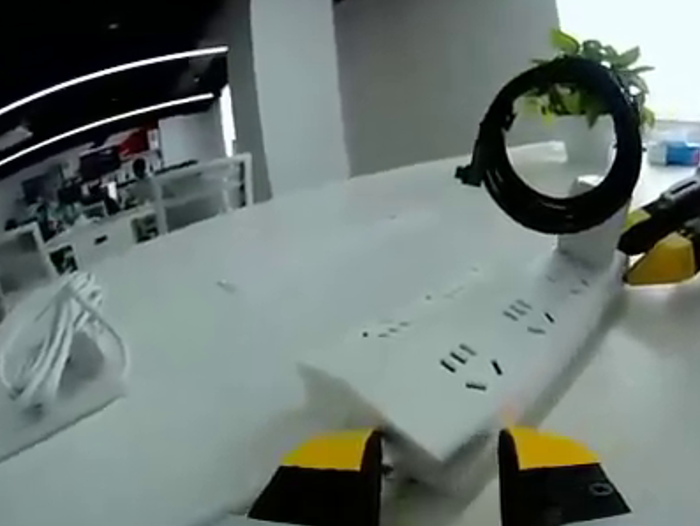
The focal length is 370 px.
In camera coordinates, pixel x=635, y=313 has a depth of 18 cm.
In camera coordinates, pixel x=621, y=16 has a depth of 145 cm.
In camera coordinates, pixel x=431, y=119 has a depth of 280 cm.
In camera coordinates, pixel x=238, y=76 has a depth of 263 cm.
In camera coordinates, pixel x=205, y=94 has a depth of 474 cm.
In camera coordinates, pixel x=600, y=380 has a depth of 14 cm.
